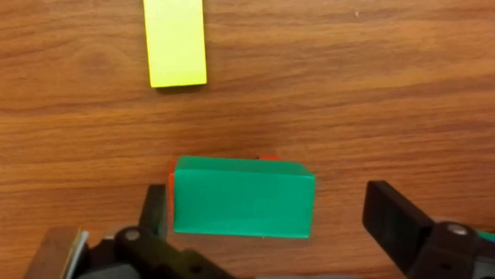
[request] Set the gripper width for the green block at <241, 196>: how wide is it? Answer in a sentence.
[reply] My estimate is 3 centimetres.
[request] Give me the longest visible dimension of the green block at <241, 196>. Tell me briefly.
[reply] Roughly 6 centimetres.
